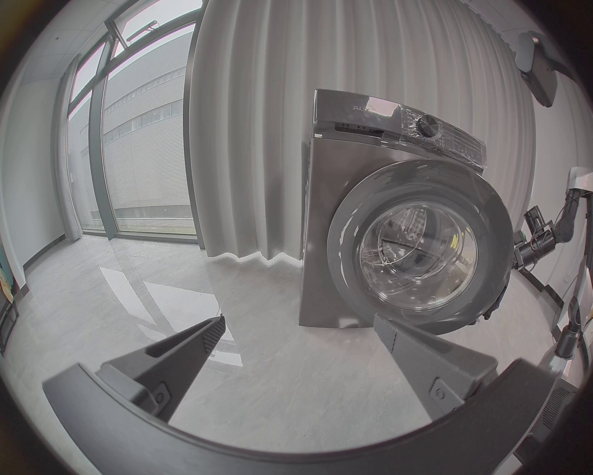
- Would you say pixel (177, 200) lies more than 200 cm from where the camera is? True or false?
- false
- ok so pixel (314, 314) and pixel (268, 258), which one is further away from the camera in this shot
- pixel (268, 258)
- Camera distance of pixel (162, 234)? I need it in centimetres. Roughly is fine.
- 129 cm
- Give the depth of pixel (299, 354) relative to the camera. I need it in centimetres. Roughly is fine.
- 54 cm
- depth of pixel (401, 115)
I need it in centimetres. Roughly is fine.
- 29 cm
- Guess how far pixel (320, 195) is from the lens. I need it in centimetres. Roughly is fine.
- 40 cm
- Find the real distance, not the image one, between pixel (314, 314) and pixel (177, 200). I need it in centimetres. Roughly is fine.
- 133 cm
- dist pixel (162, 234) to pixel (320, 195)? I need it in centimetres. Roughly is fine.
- 163 cm
